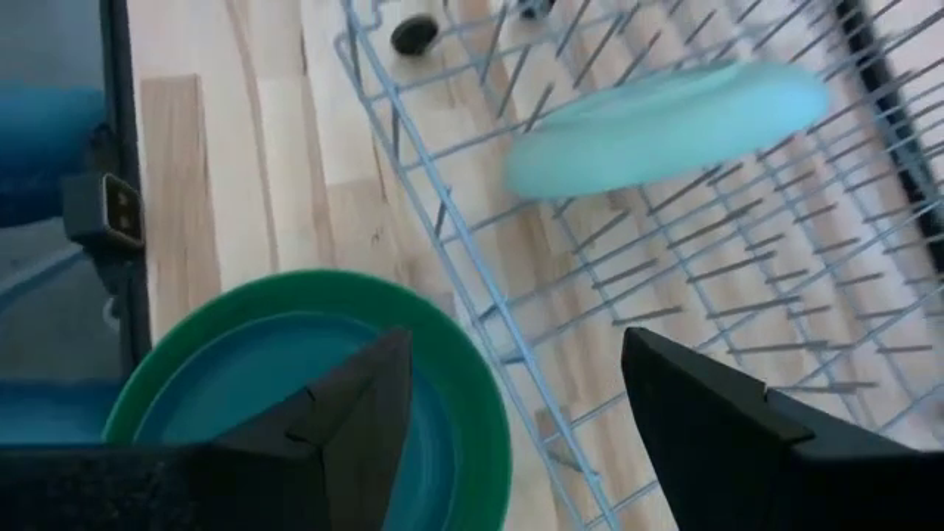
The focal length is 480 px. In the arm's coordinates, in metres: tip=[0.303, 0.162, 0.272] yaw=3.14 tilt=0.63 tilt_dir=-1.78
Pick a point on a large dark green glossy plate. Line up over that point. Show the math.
Large dark green glossy plate: at (267, 338)
Going straight down, the gripper lands at: (440, 379)
Error right in the picture ≈ -0.121 m
Error up in the picture ≈ 0.027 m
Picture right, in the arm's axes = (cos(yaw), sin(yaw)) = (cos(3.14), sin(3.14)) = (-1.000, 0.002)
Picture up, in the arm's axes = (-sin(yaw), cos(yaw)) = (-0.002, -1.000)
Move = error right · picture right + error up · picture up = -0.121 · (-1.000, 0.002) + 0.027 · (-0.002, -1.000) = (0.121, -0.027) m
Target = tip + move = (0.303, 0.162) + (0.121, -0.027) = (0.424, 0.135) m
Length of the move = √(0.121² + (-0.027)²) = 0.124 m
Lined up before the move (within 0.02 m)? 0.124 ≥ 0.02, so no
